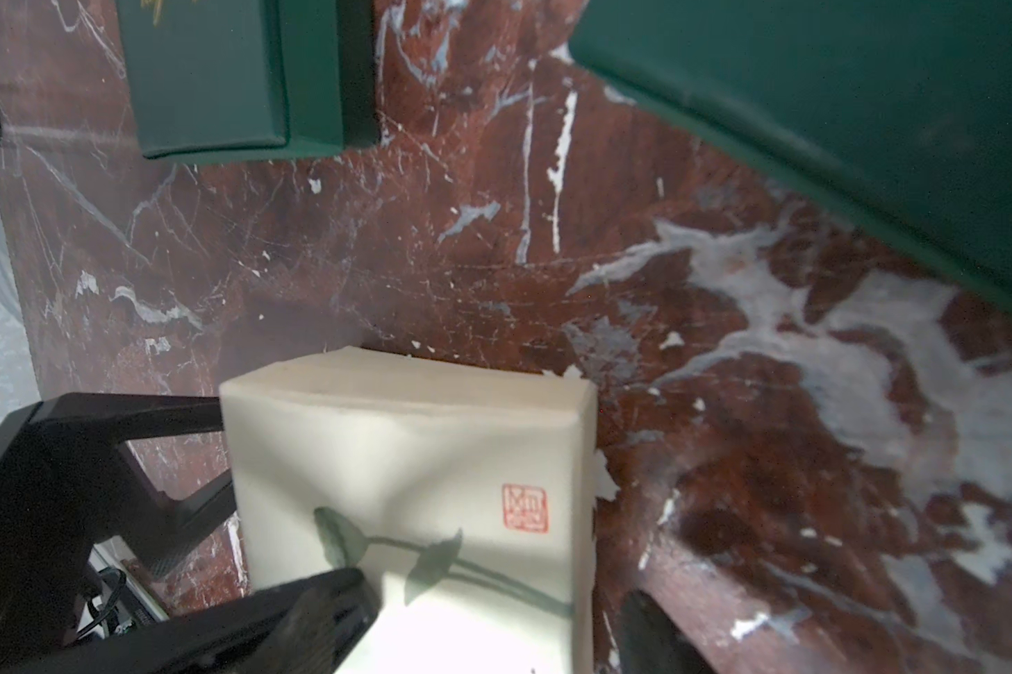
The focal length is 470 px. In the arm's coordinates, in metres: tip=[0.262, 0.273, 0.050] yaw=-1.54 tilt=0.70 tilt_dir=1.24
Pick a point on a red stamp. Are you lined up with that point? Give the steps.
Red stamp: pixel (525, 498)
Where the gripper would land, going straight down: (477, 606)
Gap right in the image ≈ 0.009 m
Gap up in the image ≈ 0.024 m
Image right, in the arm's axes = (cos(yaw), sin(yaw)) = (cos(-1.54), sin(-1.54)) = (0.031, -1.000)
Image up, in the arm's axes = (-sin(yaw), cos(yaw)) = (1.000, 0.031)
Move = gap right × image right + gap up × image up = 0.009 × (0.031, -1.000) + 0.024 × (1.000, 0.031) = (0.024, -0.008) m
Goal = tip + move = (0.262, 0.273) + (0.024, -0.008) = (0.286, 0.265) m
Distance to move = √(0.024² + (-0.008)²) = 0.025 m
Lined up (within 0.02 m)? 0.025 ≥ 0.02, so no
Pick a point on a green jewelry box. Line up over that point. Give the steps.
Green jewelry box: pixel (243, 3)
Where the gripper would land, going straight down: (477, 606)
Gap right in the image ≈ -0.070 m
Gap up in the image ≈ 0.118 m
Image right, in the arm's axes = (cos(yaw), sin(yaw)) = (cos(-1.54), sin(-1.54)) = (0.031, -1.000)
Image up, in the arm's axes = (-sin(yaw), cos(yaw)) = (1.000, 0.031)
Move = gap right × image right + gap up × image up = -0.070 × (0.031, -1.000) + 0.118 × (1.000, 0.031) = (0.116, 0.074) m
Goal = tip + move = (0.262, 0.273) + (0.116, 0.074) = (0.378, 0.347) m
Distance to move = √(0.116² + 0.074²) = 0.138 m
Already lined up (within 0.02 m)? 0.138 ≥ 0.02, so no
